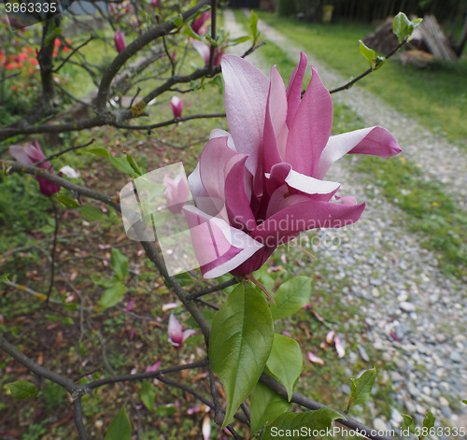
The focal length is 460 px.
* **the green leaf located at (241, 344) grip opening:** 4 centimetres.
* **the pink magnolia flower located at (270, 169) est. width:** 14 centimetres.
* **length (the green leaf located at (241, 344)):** 10 centimetres.
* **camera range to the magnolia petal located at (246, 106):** 28 centimetres.
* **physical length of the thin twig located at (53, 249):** 15 centimetres.
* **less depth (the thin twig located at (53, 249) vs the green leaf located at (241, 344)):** The green leaf.
